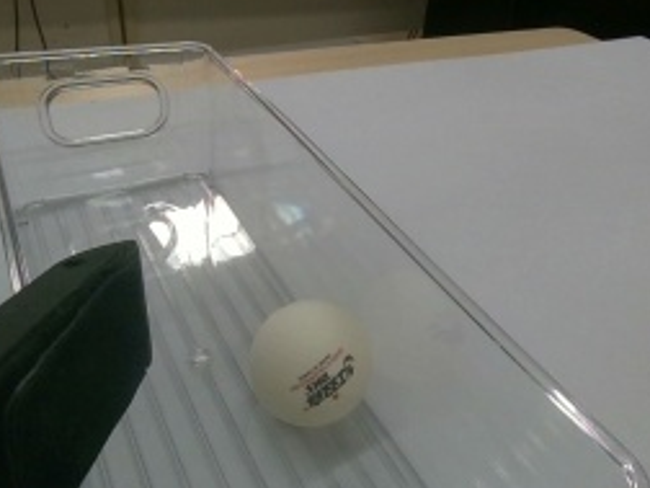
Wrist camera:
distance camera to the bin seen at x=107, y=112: 27 centimetres.
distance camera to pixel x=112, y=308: 8 centimetres.
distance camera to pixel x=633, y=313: 26 centimetres.
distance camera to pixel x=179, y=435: 19 centimetres.
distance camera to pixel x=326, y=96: 41 centimetres.
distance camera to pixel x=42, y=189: 28 centimetres.
